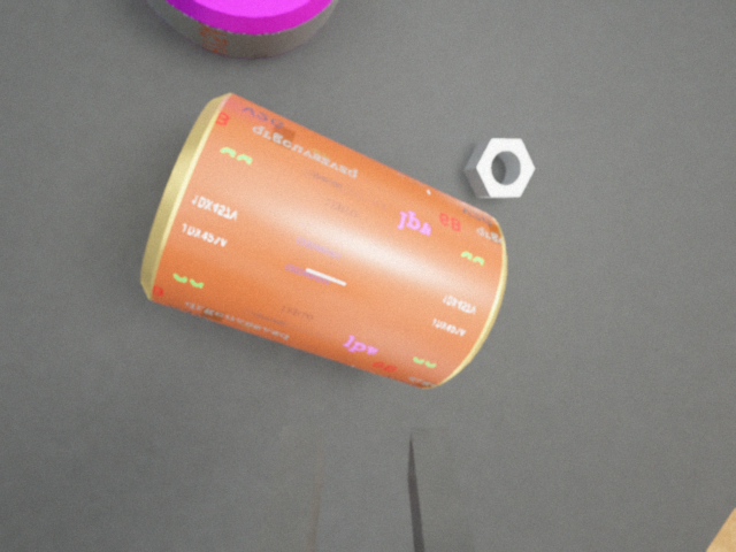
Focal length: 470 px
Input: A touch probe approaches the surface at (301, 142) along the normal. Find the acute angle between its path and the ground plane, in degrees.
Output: 39°
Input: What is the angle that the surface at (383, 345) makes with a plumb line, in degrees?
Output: 53°
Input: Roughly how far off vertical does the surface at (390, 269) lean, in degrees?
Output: 87°
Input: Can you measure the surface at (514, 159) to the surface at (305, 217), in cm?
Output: 13 centimetres
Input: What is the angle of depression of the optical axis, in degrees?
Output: 73°
